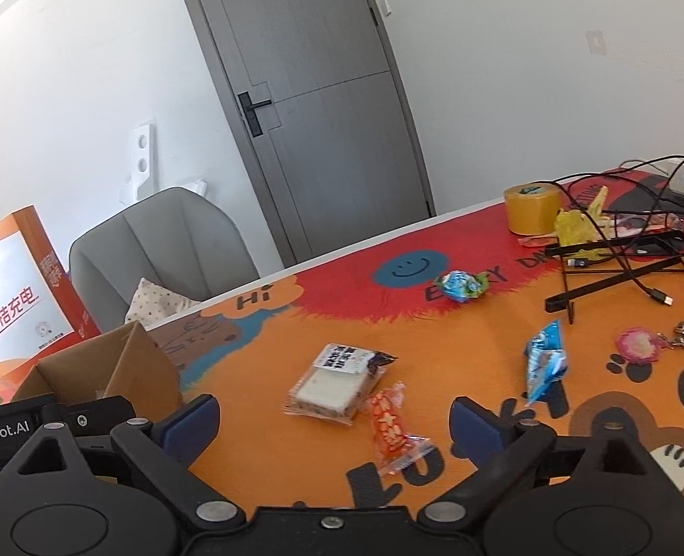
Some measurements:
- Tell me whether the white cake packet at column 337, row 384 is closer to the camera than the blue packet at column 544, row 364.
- No
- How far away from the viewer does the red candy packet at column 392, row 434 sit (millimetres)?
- About 234 millimeters
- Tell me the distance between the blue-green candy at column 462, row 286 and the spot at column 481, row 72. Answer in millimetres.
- About 1040 millimeters
